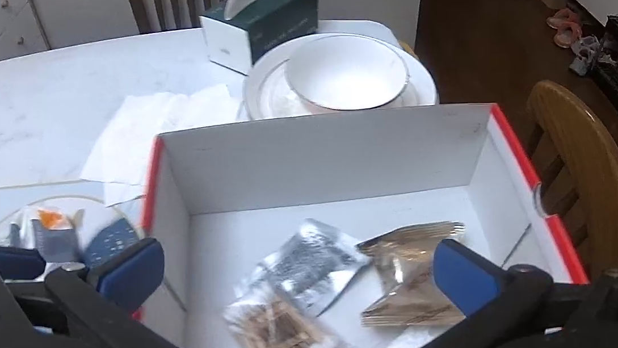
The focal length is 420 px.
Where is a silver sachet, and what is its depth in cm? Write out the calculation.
Location: (317, 262)
Opposite edges: (278, 250), (331, 303)
Size in the image = sqrt((331 - 278)^2 + (303 - 250)^2) = 75 px
True size: about 6.1 cm
Depth = focal length * true size / size in the image = 420 * 6.1 / 75 = 34.2 cm
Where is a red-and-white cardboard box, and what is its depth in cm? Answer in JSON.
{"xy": [229, 193], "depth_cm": 37.5}
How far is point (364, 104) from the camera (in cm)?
41.5
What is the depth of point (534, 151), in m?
0.55
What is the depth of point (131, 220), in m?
0.39
